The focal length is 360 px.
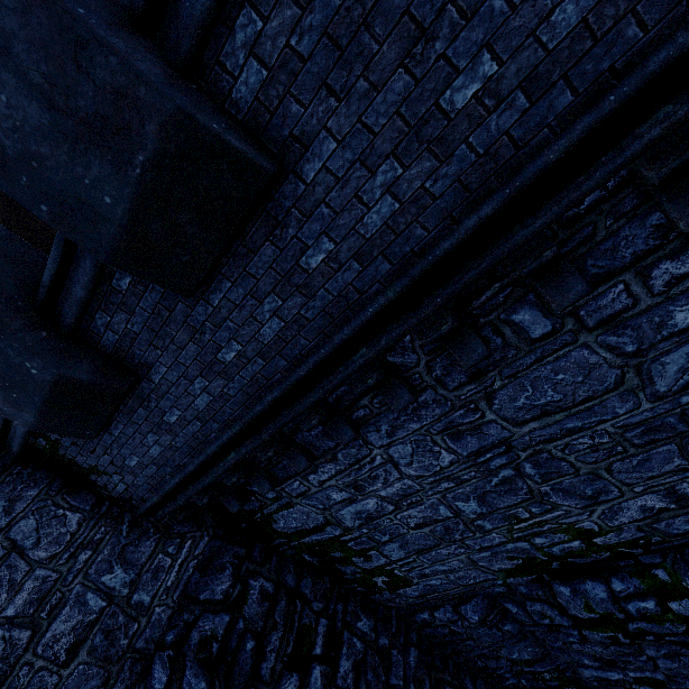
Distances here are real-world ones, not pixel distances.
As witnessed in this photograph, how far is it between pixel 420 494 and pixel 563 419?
2397mm

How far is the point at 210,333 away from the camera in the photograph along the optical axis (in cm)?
364

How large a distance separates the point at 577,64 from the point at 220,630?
8309 mm

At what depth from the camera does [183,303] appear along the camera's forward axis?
3.47 metres

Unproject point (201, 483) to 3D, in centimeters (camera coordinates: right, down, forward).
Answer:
(-223, 215, 553)

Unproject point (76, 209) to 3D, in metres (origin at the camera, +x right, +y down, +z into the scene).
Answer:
(-1.87, -0.94, 2.47)

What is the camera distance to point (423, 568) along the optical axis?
6.95 meters

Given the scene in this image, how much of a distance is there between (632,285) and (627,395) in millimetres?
1373

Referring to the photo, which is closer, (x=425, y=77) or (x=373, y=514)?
(x=425, y=77)

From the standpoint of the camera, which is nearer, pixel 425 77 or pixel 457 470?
pixel 425 77

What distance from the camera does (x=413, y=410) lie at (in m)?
4.53

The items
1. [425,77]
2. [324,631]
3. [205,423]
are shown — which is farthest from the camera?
[324,631]

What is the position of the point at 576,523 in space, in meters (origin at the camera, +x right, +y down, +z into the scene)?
(3.44, 2.67, 5.38)

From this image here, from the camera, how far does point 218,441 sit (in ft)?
15.2

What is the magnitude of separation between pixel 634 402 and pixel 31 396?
6.56 meters

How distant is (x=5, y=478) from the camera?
219 inches

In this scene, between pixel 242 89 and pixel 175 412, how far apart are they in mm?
3610

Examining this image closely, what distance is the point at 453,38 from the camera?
207 cm

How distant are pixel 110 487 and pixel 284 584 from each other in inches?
151

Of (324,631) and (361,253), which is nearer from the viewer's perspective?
(361,253)

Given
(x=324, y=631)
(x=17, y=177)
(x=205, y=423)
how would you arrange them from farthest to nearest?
(x=324, y=631)
(x=205, y=423)
(x=17, y=177)

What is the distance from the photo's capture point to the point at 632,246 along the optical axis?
3.04m

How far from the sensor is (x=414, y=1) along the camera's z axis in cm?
201
